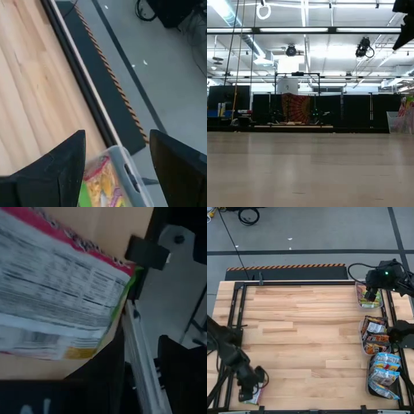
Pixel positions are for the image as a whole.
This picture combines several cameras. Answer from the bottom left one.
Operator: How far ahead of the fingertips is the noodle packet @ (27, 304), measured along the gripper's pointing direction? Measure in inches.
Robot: 1.4 inches
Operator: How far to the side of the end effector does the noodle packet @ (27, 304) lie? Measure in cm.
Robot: left: 8.4 centimetres
